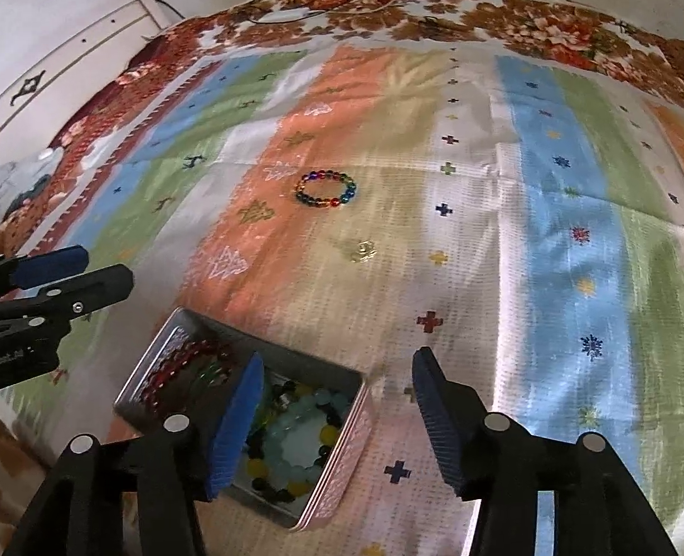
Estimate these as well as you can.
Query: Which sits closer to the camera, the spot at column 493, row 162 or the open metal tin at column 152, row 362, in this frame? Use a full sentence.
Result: In this photo, of the spot at column 493, row 162 and the open metal tin at column 152, row 362, the one closer to the camera is the open metal tin at column 152, row 362.
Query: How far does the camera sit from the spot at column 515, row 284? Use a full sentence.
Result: In camera coordinates, the spot at column 515, row 284 has a depth of 26.1 centimeters.
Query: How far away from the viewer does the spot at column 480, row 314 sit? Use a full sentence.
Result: The camera sees the spot at column 480, row 314 at a depth of 24.8 centimeters.
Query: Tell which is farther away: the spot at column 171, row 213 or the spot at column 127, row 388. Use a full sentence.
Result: Of the two, the spot at column 171, row 213 and the spot at column 127, row 388, the farther is the spot at column 171, row 213.
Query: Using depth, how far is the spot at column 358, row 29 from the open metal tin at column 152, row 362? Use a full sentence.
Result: The vector from the spot at column 358, row 29 to the open metal tin at column 152, row 362 has a length of 80.6 centimeters.
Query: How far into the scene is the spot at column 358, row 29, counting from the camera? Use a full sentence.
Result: The estimated depth of the spot at column 358, row 29 from the camera is 65.5 centimeters.
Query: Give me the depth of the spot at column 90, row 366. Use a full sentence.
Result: The spot at column 90, row 366 has a depth from the camera of 26.2 centimeters.
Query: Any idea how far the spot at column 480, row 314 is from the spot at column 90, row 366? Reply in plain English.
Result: Straight-line distance, the spot at column 480, row 314 to the spot at column 90, row 366: 35.8 centimeters.
